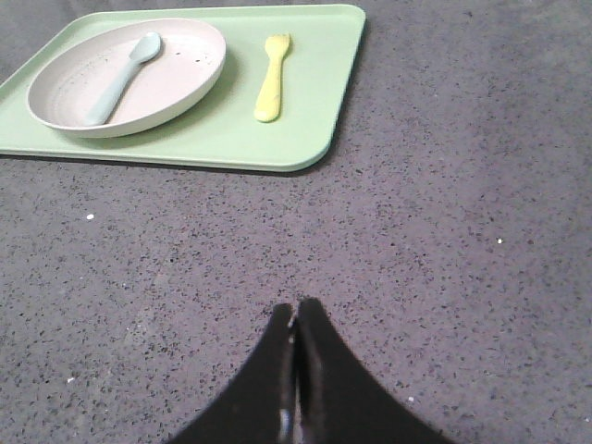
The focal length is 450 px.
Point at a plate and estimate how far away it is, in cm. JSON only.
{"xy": [173, 80], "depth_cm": 46.3}
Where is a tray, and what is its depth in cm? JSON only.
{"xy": [218, 134], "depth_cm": 39.9}
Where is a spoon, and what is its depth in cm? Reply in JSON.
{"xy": [146, 48], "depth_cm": 50.0}
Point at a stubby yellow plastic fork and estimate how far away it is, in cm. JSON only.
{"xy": [268, 104], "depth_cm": 41.0}
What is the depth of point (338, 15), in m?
0.514
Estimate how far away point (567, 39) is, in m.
0.427
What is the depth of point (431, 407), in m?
0.227
